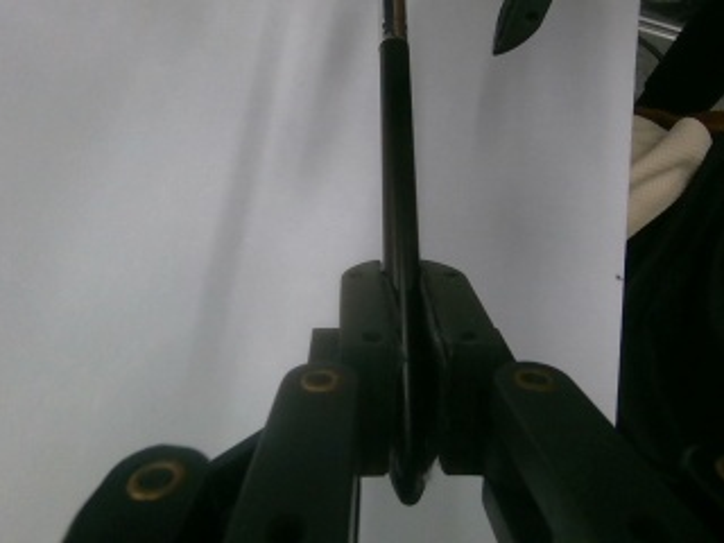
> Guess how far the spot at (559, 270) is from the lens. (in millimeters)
186
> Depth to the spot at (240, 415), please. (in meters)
0.152
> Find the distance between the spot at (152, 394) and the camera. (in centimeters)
14.9
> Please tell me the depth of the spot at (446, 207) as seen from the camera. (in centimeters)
18.6
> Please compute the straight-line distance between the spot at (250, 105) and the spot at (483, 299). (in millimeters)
113
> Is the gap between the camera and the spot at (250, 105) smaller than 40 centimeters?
Yes
